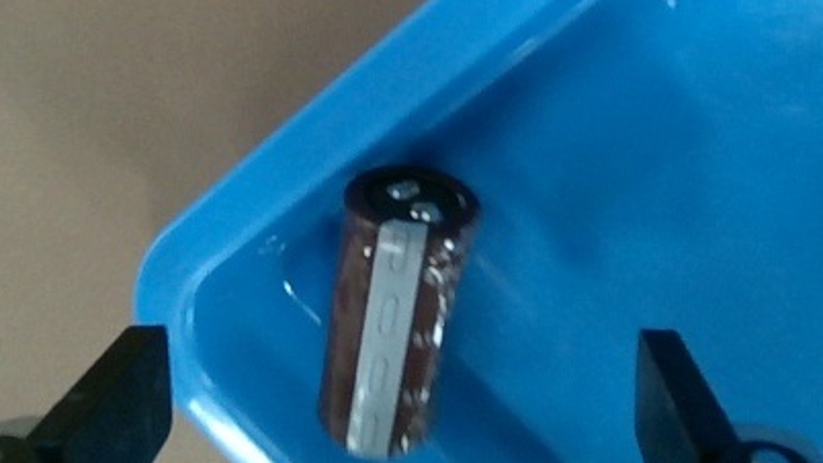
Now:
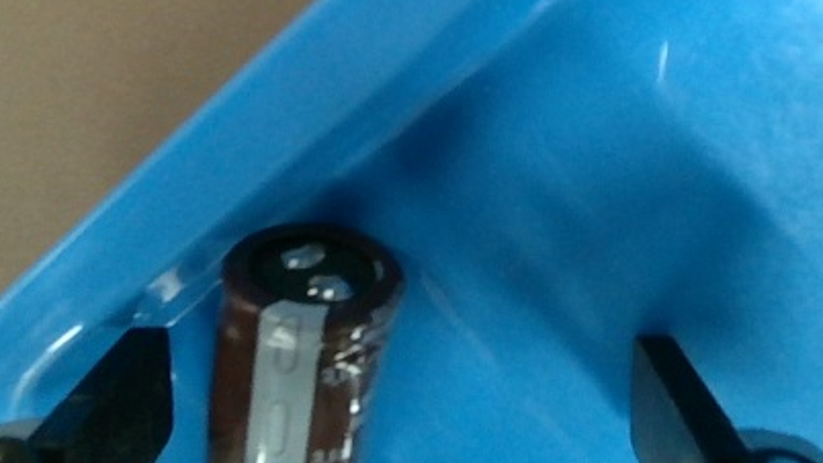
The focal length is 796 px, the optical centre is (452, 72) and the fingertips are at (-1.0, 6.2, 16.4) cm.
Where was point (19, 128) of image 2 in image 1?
[167, 90]
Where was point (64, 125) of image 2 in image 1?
[203, 90]
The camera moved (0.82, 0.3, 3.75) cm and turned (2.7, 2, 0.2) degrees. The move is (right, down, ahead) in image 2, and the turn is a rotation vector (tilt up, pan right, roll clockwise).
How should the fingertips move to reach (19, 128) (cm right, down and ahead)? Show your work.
In image 1: (167, 90)
Lens distortion: small
Without the rotation = (167, 90) rotated by (-2.7, -2, -0.2) degrees = (135, 129)
Shift in x = 135 − 19 = 116 px
Pixels from centre = 135 − 452 = -317 px
Depth = (focal length × move right − pixels from centre × move ahead) / shift = (796 × 0.82 − (-317) × 3.75) / 116 = (652.72 − (-1188.75)) / 116 = 1841.47 / 116 = 15.9 cm
Right of the camera = (x − centre x) × depth / focal length = (19 − 452) × 15.9 / 796 = -8.6 cm
Down from the camera = (y − centre y) × depth / focal length = (128 − 72) × 15.9 / 796 = 1.1 cm
Offset = (right, down, depth) − fingertips = (-8.6, 1.1, 15.9) − (-1.0, 6.2, 16.4) = (-7.6, -5.1, -0.5) cm
Is that point where the fingertips would close? no
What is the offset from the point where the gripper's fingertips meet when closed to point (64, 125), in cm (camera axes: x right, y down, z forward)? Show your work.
In image 1: (203, 90)
Lens distortion: small
Without the rotation = (203, 90) rotated by (-2.7, -2, -0.2) degrees = (172, 129)
Shift in x = 172 − 64 = 108 px
Pixels from centre = 172 − 452 = -280 px
Depth = (focal length × move right − pixels from centre × move ahead) / shift = (796 × 0.82 − (-280) × 3.75) / 108 = (652.72 − (-1050)) / 108 = 1702.72 / 108 = 15.8 cm
Right of the camera = (x − centre x) × depth / focal length = (64 − 452) × 15.8 / 796 = -7.7 cm
Down from the camera = (y − centre y) × depth / focal length = (125 − 72) × 15.8 / 796 = 1.1 cm
Offset = (right, down, depth) − fingertips = (-7.7, 1.1, 15.8) − (-1.0, 6.2, 16.4) = (-6.7, -5.1, -0.6) cm
Is that point where the fingertips would close? no
